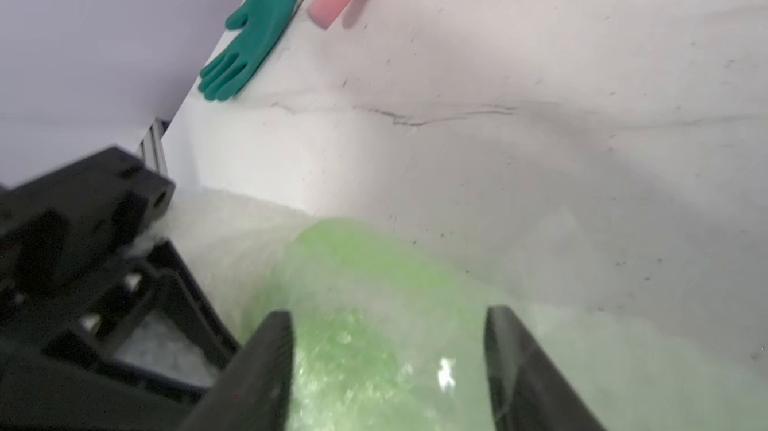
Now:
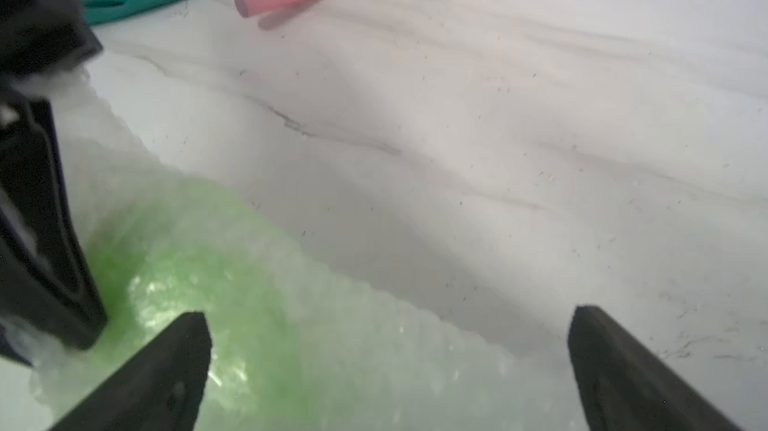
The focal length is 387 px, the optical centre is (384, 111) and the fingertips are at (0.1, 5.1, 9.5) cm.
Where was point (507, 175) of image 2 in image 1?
[671, 86]
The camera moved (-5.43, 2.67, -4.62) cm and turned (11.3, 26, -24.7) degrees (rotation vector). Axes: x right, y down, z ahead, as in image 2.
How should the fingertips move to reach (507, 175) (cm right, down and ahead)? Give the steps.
Match in image 1: (671, 86)
Lens distortion: small
Corrected for the turn = (671, 86) rotated by (-11.3, -26, 24.7) degrees = (437, 229)
Parallax in x = 437 − 507 = -70 px
Pixels from centre = 437 − 384 = 53 px
Depth = (focal length × move right − pixels from centre × move ahead) / parallax = (387 × (-5.43) − 53 × (-4.62)) / (-70) = (-2101.41 − (-244.86)) / (-70) = -1856.55 / (-70) = 26.5 cm
Right of the camera ≈ 8.5 cm
Down from the camera ≈ 4.1 cm
Offset = (right, down, depth) − fingertips = (8.5, 4.1, 26.5) − (0.1, 5.1, 9.5) = (8.4, -1.0, 17.0) cm
Is that point where the fingertips would close? no
